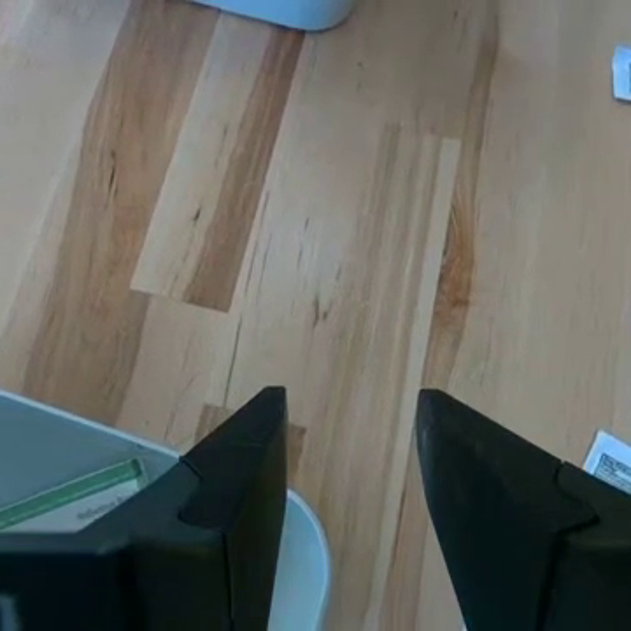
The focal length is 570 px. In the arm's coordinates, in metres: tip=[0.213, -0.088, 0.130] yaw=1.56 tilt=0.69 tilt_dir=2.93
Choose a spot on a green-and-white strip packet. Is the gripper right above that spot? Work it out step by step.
Green-and-white strip packet: at (62, 509)
Where the gripper would land: (285, 470)
Gap right in the picture ~ -0.086 m
Gap up in the picture ~ -0.015 m
Picture right, in the arm's axes = (cos(yaw), sin(yaw)) = (cos(1.56), sin(1.56)) = (0.011, 1.000)
Picture up, in the arm's axes = (-sin(yaw), cos(yaw)) = (-1.000, 0.011)
Move = gap right * picture right + gap up * picture up = -0.086 * (0.011, 1.000) + (-0.015) * (-1.000, 0.011) = (0.014, -0.086) m
New position = tip + move = (0.213, -0.088) + (0.014, -0.086) = (0.227, -0.174) m
Length of the move = sqrt(0.014**2 + (-0.086)**2) = 0.087 m
Lined up (within 0.02 m)? 0.087 >= 0.02, so no
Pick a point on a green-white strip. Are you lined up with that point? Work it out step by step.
Green-white strip: at (120, 474)
Where the gripper would land: (285, 470)
Gap right in the picture ~ -0.065 m
Gap up in the picture ~ -0.002 m
Picture right, in the arm's axes = (cos(yaw), sin(yaw)) = (cos(1.56), sin(1.56)) = (0.011, 1.000)
Picture up, in the arm's axes = (-sin(yaw), cos(yaw)) = (-1.000, 0.011)
Move = gap right * picture right + gap up * picture up = -0.065 * (0.011, 1.000) + (-0.002) * (-1.000, 0.011) = (0.001, -0.065) m
New position = tip + move = (0.213, -0.088) + (0.001, -0.065) = (0.214, -0.153) m
Length of the move = sqrt(0.001**2 + (-0.065)**2) = 0.065 m
Lined up (within 0.02 m)? 0.065 >= 0.02, so no
